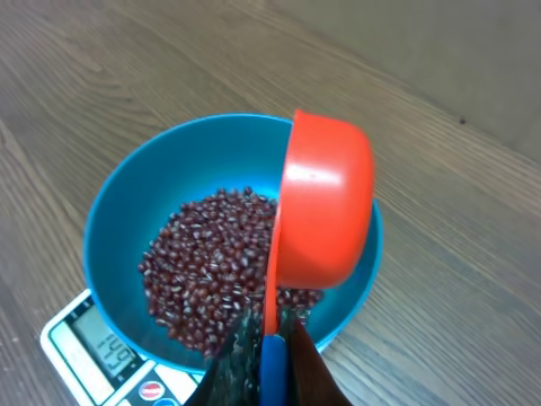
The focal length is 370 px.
> What is the direct line distance between the orange scoop at column 321, row 203 and pixel column 487, row 26?
33.6 centimeters
> What is the direct line distance between pixel column 36, row 113 and pixel column 419, row 209?
41.2 centimeters
> What is the direct line distance between pixel column 364, row 183 and pixel column 182, row 361?
13.3 centimeters
> What is the direct line distance between pixel column 45, row 213 and pixel column 65, row 343?
13.1 centimeters
> How far does the camera sit from the orange scoop at column 321, row 203?
10.5 centimeters
> distance camera pixel column 364, row 183
11.0 centimeters
> Guess how far pixel column 419, row 209 is from the lens.
33.7 centimeters
> From the camera, how far is pixel column 36, row 113?
40.0 centimeters
